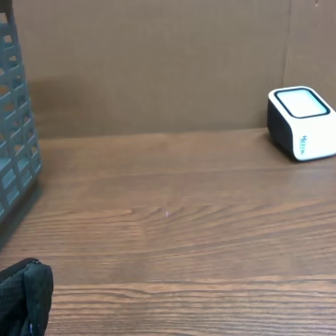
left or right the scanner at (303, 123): Right.
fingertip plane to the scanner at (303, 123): 14.8 in.
